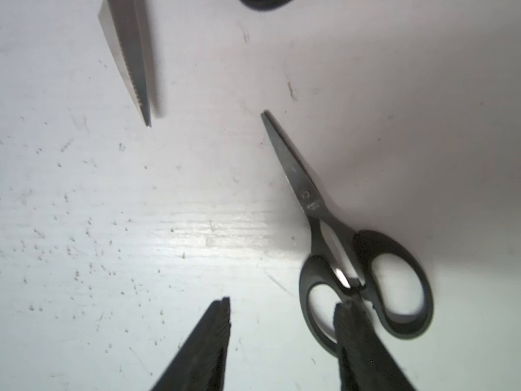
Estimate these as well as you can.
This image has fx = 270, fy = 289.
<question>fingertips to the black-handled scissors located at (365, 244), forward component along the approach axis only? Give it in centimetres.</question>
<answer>~3.2 centimetres.</answer>
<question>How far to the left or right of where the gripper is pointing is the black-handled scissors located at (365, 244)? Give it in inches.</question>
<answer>Right 1.5 inches.</answer>
